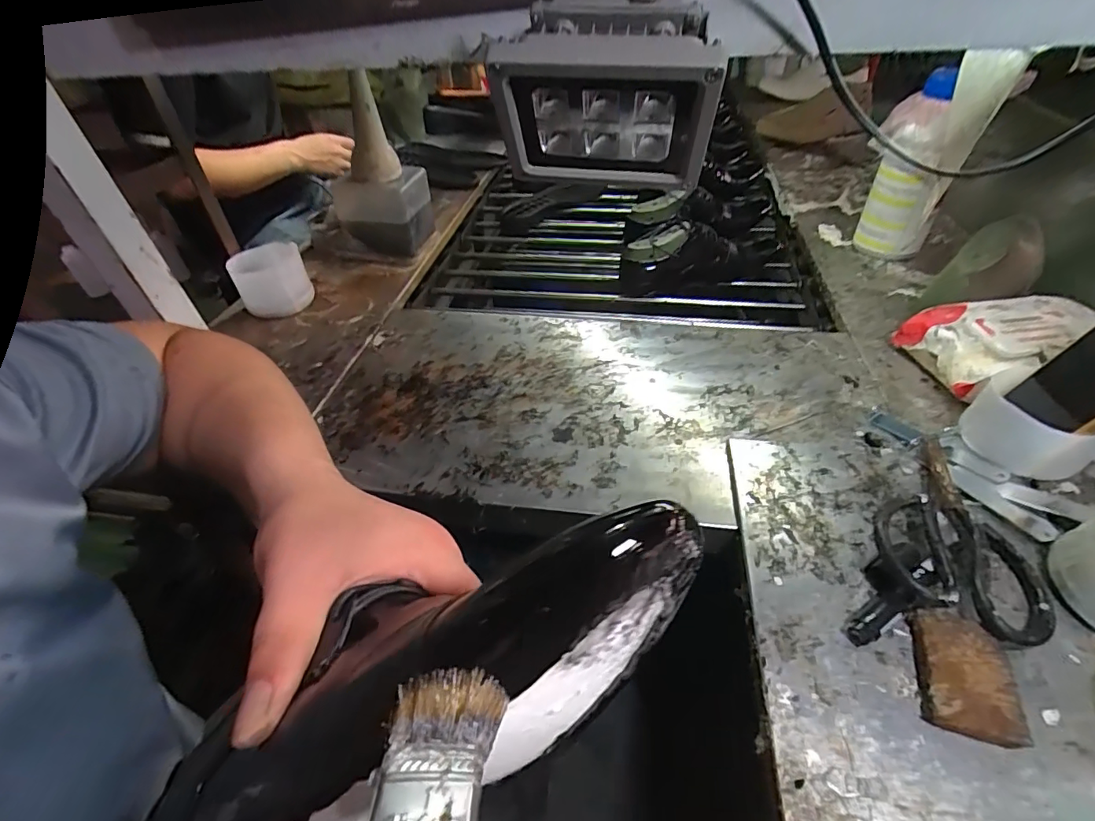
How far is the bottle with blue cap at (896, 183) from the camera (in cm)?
65.6
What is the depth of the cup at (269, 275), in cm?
68.0
